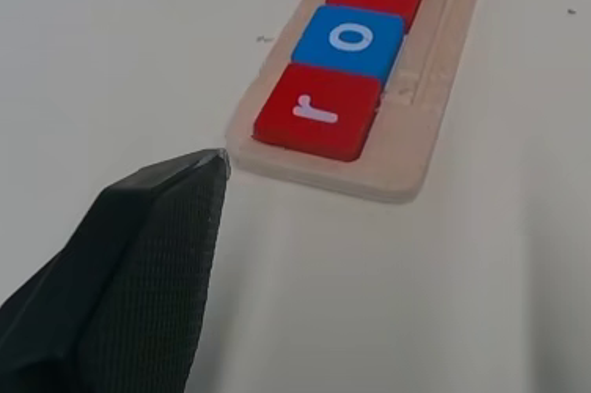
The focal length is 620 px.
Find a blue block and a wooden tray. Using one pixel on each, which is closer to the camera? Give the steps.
Blue block: at (352, 40), depth ≈ 21.3 cm
Wooden tray: at (387, 173), depth ≈ 18.6 cm
Comparison: 18.6 < 21.3
Closer: wooden tray
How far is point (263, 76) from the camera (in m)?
0.214
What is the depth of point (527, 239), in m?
0.176
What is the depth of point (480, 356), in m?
0.154
